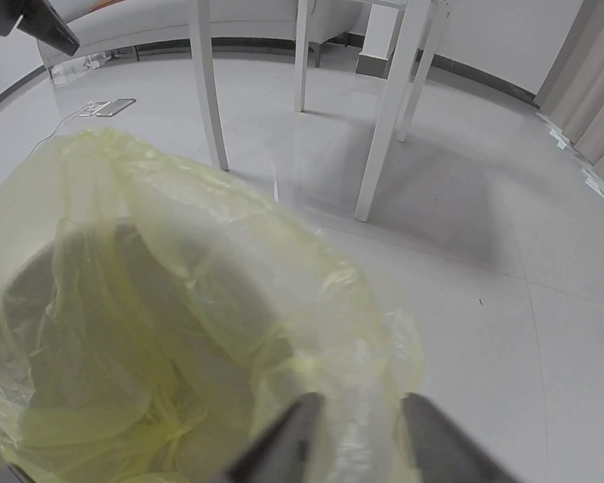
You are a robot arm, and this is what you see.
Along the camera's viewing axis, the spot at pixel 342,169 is 58.4 centimeters out.
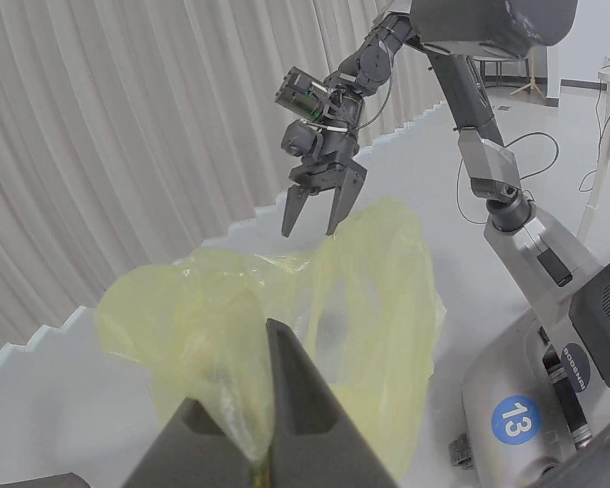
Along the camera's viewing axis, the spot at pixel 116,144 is 98.1 centimeters out.
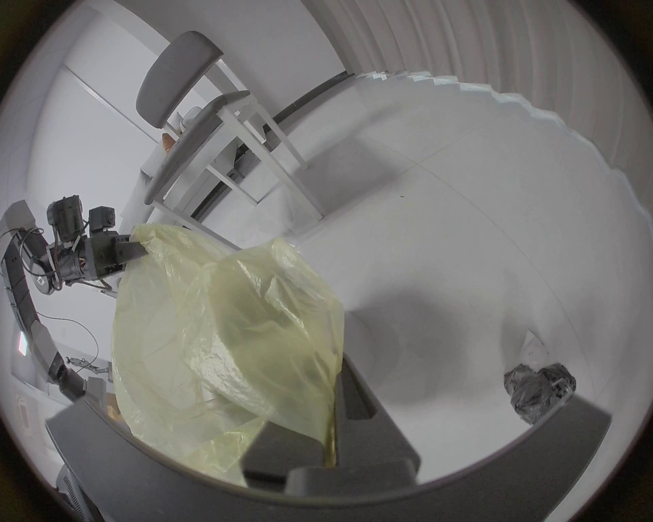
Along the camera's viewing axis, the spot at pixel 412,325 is 32.3 centimeters out.
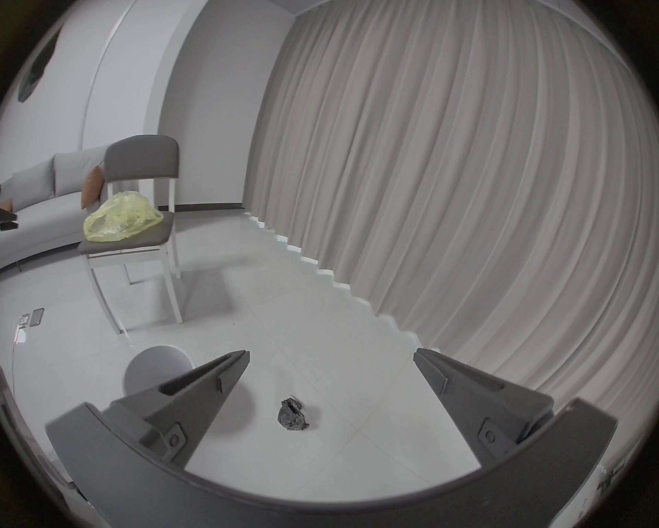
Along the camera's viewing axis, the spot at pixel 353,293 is 128.0 centimeters out.
